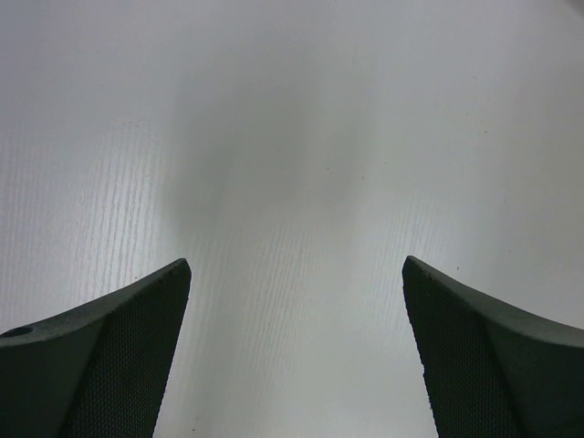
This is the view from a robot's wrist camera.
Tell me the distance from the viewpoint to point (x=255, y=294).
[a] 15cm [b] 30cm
[b] 30cm

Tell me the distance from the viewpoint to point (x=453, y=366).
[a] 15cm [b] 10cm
[b] 10cm

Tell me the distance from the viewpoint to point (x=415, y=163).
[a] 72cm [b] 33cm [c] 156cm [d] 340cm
[b] 33cm

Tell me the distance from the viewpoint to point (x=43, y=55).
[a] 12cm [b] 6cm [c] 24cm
[c] 24cm

